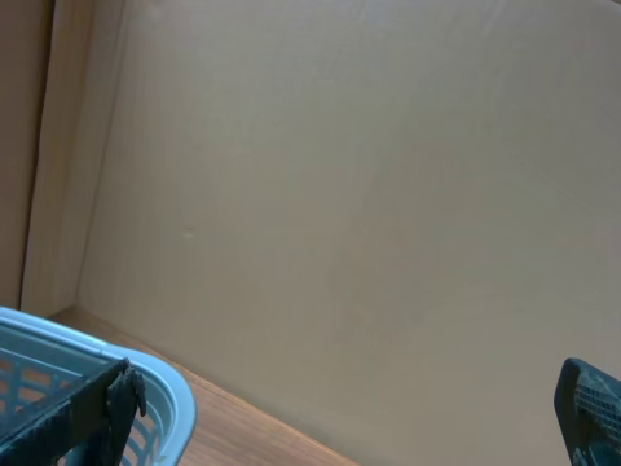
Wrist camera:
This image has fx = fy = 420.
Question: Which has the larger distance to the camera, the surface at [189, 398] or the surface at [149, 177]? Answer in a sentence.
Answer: Comparing the surface at [189, 398] with the surface at [149, 177], the object at greater depth is the surface at [149, 177].

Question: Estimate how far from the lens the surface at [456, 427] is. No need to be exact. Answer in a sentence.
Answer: Looking through the camera, the surface at [456, 427] is about 65 cm away.

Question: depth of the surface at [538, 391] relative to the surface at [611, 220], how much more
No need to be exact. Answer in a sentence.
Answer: Relative to the camera, the surface at [538, 391] is deeper than the surface at [611, 220] by 10 cm.

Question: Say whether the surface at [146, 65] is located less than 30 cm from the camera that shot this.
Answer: No

